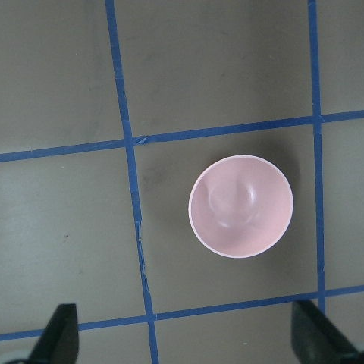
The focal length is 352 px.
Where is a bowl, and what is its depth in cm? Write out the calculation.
Location: (239, 207)
Edges: (241, 155), (241, 258)
Span in the image = 258 − 155 = 103 px
True span ≈ 12.0 cm
Distance from the camera = focal length × true span ÷ span in the image = 352 × 12.0 ÷ 103 = 41.0 cm
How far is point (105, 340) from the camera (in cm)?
47.5
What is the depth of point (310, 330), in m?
0.128
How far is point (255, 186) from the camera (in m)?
0.439
